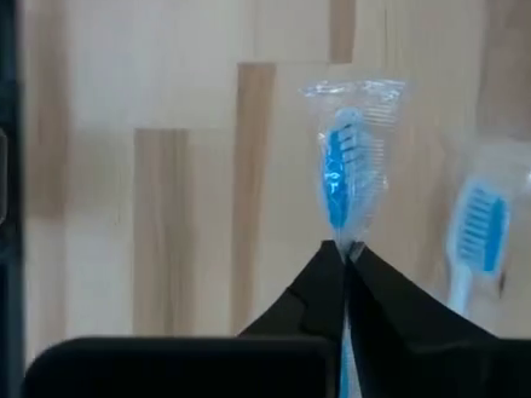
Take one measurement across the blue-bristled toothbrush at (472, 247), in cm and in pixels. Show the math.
Real size ~ 1.9 cm
Edge pixels: (446, 243), (503, 253)
Apparent size = sqrt((503 - 446)**2 + (253 - 243)**2) = 58 px
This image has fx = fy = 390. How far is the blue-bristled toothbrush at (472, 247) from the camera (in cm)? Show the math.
Depth = focal length * real size / apparent size = 390 * 1.9 / 58 = 12.8 cm
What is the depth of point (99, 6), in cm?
15.8
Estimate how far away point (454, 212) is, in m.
0.138
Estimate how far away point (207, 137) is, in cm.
15.3
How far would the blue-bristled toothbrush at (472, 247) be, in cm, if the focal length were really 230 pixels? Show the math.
Depth = focal length * real size / apparent size = 230 * 1.9 / 58 = 7.5 cm
